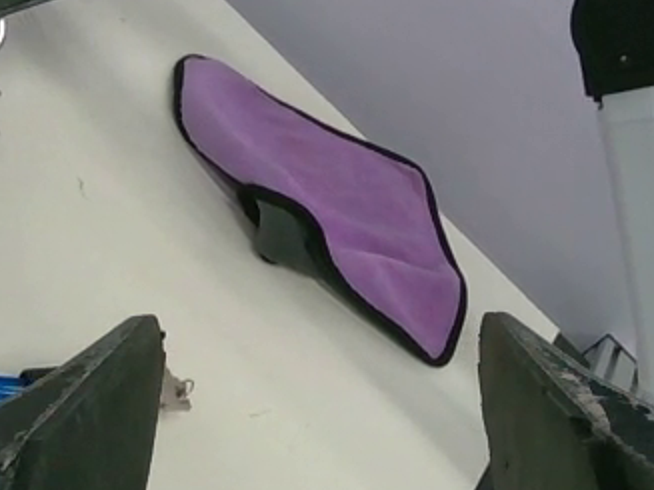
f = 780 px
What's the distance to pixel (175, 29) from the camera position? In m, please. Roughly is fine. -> 0.70 m
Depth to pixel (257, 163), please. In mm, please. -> 577 mm
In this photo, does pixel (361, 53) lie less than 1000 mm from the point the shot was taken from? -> Yes
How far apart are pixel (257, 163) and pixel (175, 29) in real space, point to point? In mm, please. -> 202 mm
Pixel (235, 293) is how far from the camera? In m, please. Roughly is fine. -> 0.50 m
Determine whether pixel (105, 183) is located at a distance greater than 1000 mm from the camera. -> No
